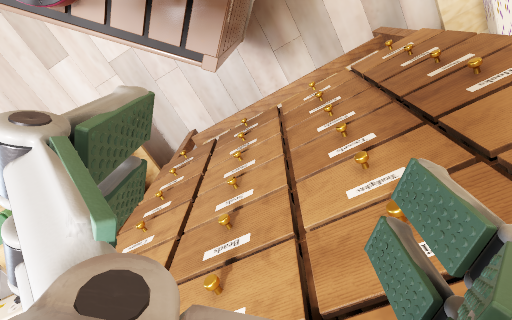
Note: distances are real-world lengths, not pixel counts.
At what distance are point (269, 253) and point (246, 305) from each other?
0.081 metres

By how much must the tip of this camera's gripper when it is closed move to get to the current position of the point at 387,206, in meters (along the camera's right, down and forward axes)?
(0.148, 0.045, 0.224)

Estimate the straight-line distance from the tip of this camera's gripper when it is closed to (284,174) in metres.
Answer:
0.480

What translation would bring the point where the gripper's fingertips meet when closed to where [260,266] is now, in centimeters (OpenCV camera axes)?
(0.0, 13.9, 28.9)

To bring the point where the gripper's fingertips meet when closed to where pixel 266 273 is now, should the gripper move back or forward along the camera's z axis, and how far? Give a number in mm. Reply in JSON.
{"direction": "forward", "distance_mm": 272}

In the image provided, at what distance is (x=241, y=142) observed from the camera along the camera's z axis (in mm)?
918

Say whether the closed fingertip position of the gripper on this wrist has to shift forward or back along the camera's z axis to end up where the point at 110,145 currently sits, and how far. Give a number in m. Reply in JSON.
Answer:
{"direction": "back", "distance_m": 0.039}

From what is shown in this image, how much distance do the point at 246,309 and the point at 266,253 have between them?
86 mm

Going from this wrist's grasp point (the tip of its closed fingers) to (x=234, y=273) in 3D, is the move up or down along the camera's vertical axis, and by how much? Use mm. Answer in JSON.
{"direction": "down", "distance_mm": 154}

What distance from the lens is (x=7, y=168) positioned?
0.065 meters

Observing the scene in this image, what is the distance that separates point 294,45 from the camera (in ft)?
4.496

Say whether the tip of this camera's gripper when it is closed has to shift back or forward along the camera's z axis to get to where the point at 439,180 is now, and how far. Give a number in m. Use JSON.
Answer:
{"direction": "back", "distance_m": 0.021}

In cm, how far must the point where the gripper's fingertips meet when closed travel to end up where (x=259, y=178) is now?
52.1

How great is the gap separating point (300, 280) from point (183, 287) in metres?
0.203

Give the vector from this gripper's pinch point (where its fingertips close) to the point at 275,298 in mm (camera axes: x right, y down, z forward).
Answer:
(17, 156, 230)

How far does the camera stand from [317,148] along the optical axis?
24.65 inches

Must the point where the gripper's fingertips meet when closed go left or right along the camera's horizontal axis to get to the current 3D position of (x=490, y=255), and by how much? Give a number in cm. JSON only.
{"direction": "right", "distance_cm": 6.0}

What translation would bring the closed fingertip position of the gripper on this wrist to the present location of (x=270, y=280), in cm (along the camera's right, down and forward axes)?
(1.2, 14.5, 25.8)

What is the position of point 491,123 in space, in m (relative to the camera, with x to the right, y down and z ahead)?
(0.327, -0.051, 0.419)

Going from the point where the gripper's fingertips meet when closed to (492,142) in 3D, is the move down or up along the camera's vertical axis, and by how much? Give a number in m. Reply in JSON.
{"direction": "up", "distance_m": 0.032}
